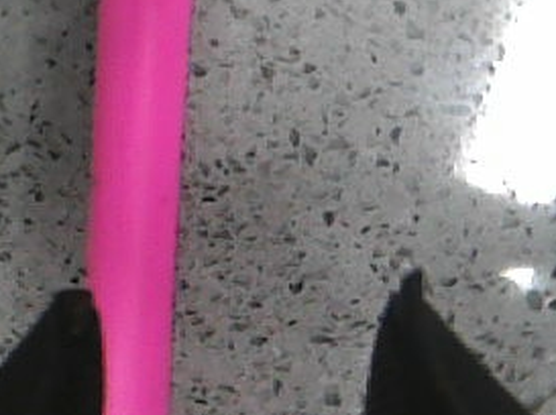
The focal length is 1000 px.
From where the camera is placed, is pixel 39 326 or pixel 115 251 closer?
pixel 39 326

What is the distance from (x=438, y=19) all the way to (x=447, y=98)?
0.047ft

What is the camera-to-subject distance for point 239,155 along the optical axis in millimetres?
185

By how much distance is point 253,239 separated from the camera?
0.617 ft

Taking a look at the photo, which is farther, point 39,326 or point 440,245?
point 440,245

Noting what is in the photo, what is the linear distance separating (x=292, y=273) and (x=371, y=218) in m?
0.02

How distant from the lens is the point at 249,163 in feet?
0.61

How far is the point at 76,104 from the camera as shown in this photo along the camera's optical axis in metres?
0.18

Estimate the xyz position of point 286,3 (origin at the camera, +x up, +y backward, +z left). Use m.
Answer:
(0.037, -0.180, -0.002)

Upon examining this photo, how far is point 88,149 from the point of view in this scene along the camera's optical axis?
0.18 meters

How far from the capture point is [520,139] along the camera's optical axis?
18.0 cm

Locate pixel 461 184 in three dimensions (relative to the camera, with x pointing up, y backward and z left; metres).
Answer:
(0.004, -0.183, -0.033)

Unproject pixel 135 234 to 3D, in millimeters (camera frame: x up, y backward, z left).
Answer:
(-5, -174, 25)

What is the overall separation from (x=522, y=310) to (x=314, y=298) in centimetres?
3.7

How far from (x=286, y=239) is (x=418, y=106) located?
0.04 metres

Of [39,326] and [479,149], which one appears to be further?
[479,149]

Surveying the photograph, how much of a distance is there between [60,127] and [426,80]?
0.07m

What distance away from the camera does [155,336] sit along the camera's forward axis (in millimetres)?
179

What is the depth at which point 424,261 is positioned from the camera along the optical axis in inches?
7.33

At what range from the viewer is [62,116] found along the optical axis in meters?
0.18

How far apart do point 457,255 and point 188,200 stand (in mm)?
50
